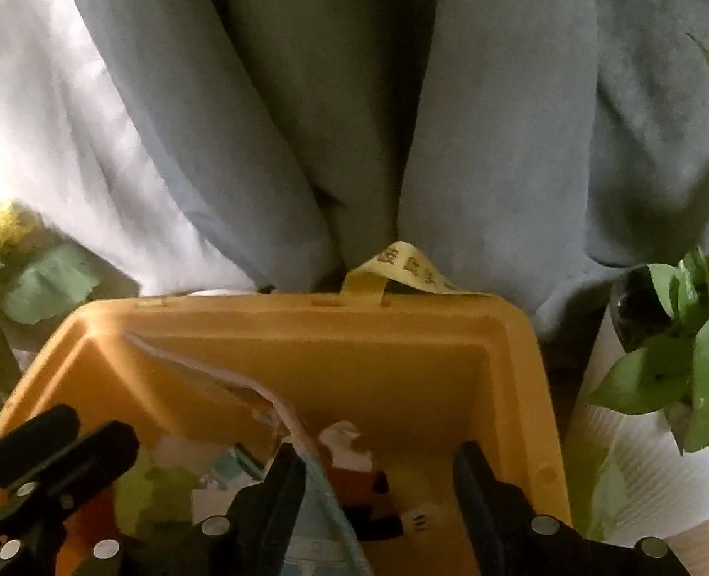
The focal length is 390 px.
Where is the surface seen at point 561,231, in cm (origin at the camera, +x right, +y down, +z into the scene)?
(11.7, -3.6, 19.9)

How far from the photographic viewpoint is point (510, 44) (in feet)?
0.42

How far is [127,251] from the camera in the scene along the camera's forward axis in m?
0.28

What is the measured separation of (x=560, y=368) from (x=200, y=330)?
27.9 cm

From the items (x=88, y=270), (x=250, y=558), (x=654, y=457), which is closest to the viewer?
(x=250, y=558)

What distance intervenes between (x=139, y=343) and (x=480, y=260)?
216 mm

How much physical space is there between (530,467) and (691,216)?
0.23 metres

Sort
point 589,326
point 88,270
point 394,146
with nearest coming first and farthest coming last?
point 394,146 → point 88,270 → point 589,326

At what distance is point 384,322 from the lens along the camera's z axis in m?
0.18

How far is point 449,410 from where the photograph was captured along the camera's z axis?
202mm

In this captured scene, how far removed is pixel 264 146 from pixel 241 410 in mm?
163

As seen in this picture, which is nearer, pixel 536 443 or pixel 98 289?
pixel 536 443

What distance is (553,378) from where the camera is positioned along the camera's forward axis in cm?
29.1

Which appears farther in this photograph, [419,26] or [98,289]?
[98,289]

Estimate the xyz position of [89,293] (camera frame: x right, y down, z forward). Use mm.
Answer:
(-206, -4, 251)

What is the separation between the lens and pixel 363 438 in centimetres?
22.7

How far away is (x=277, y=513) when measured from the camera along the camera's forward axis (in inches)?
3.02

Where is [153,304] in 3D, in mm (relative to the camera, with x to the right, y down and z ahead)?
(-122, 6, 213)

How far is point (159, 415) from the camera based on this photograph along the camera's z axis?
267 millimetres

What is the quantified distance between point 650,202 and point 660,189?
15mm

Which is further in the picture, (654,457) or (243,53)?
(243,53)

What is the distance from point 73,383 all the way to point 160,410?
7.8 cm

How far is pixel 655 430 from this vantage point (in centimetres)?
11.0
